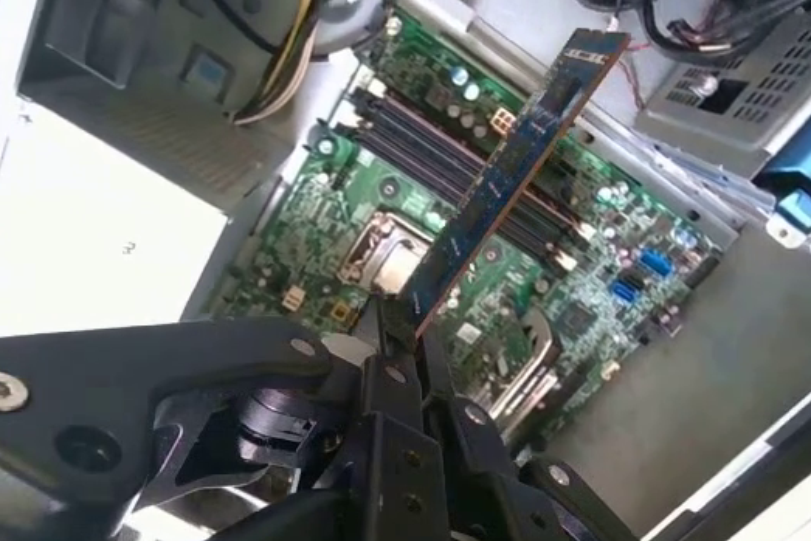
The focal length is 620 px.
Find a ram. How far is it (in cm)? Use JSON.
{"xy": [506, 169], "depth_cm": 14.8}
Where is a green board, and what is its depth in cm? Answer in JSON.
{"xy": [303, 239], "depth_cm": 38.1}
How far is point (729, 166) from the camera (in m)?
0.244
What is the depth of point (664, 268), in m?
0.374
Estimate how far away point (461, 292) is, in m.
0.391
